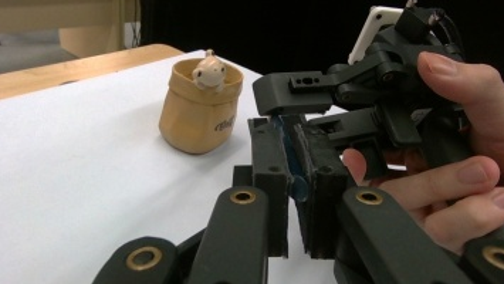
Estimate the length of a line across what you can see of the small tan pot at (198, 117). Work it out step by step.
Actual size ≈ 7.2 cm
Opposite edges: (166, 99), (235, 114)
Size in the image = √((235 - 166)² + (114 - 99)²) = 71 px
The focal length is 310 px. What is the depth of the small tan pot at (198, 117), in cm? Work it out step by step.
Distance from the camera = focal length · actual size / size in the image = 310 · 7.2 / 71 = 31.4 cm
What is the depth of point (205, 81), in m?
0.276
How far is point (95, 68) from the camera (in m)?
0.480
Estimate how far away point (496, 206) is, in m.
0.148
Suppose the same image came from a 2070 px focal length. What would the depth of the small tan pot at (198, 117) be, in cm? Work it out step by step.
Distance from the camera = focal length · actual size / size in the image = 2070 · 7.2 / 71 = 209.9 cm
